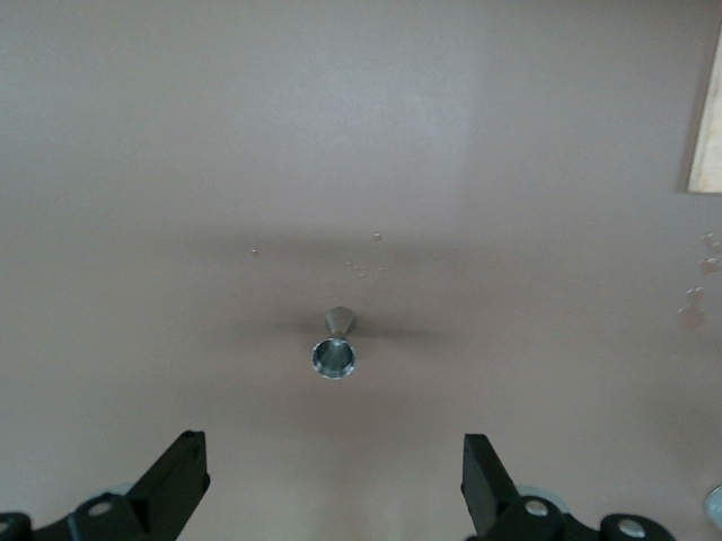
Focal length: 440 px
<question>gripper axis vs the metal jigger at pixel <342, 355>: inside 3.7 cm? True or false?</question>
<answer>False.</answer>
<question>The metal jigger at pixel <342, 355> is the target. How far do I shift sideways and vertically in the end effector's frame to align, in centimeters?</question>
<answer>1.6 cm left, 6.0 cm down.</answer>
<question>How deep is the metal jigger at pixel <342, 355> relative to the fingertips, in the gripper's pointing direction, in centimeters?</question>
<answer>33.7 cm.</answer>
